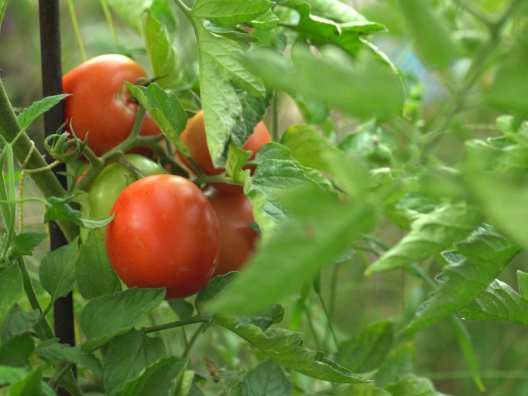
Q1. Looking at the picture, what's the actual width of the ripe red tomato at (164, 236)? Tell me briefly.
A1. Close to 68 millimeters.

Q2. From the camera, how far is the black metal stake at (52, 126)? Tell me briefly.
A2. Depth: 787 millimeters.

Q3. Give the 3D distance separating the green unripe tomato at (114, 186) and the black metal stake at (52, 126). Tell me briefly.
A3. Just about 65 millimeters.

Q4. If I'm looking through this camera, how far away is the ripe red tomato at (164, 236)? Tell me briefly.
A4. About 715 millimeters.

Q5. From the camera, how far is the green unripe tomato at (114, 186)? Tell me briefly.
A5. The camera is 762 millimeters from the green unripe tomato at (114, 186).

